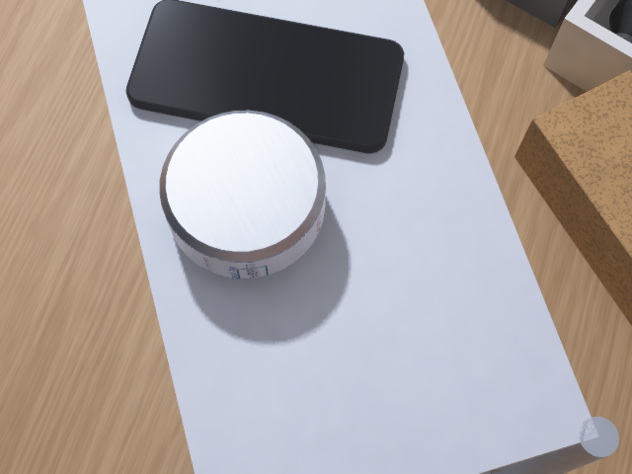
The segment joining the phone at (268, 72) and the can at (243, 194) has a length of 92 millimetres.
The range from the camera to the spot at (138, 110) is 501 millimetres.
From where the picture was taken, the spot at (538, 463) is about 515 millimetres away.
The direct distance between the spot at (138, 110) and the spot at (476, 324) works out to 222 millimetres.
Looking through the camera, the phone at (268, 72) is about 500 millimetres away.
